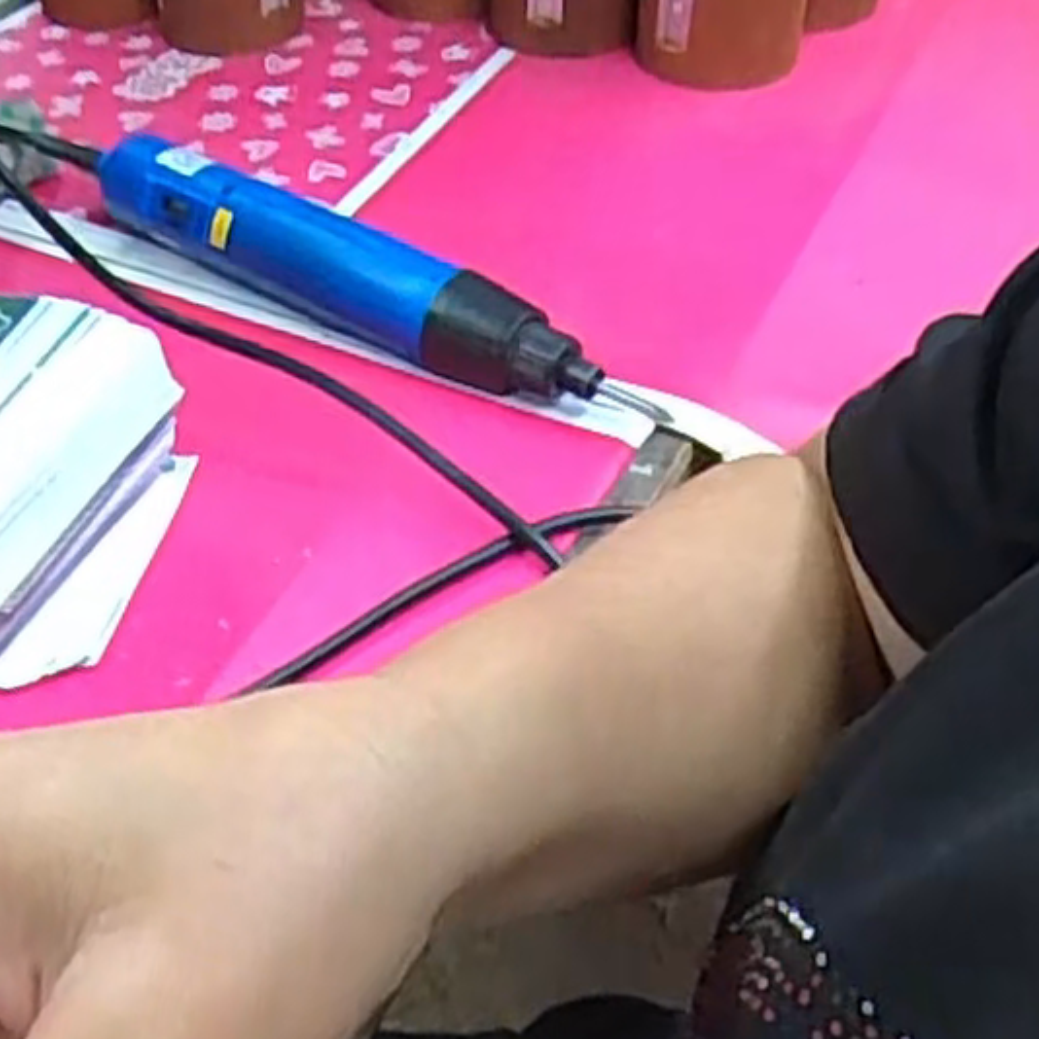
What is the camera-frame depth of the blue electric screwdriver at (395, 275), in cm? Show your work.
Edge pixels: (97, 171), (644, 408)
Real size parallel to the image plane ≈ 23.1 cm
Apparent size = √((644 - 97)² + (408 - 171)²) = 596 px
Focal length ≈ 1390 px
Depth = focal length × real size / apparent size = 1390 × 23.1 / 596 = 53.9 cm
